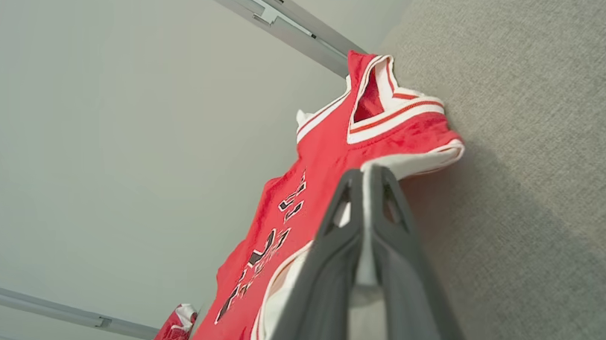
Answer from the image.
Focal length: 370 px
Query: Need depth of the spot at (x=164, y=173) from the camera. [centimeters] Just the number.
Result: 89.7
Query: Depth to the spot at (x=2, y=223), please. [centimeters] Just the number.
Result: 96.7
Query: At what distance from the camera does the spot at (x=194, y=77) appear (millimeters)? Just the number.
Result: 773
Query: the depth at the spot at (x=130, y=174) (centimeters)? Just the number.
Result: 89.8
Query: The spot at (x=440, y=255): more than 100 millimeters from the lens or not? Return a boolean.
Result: true
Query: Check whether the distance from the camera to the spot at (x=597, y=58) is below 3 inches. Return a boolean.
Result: false
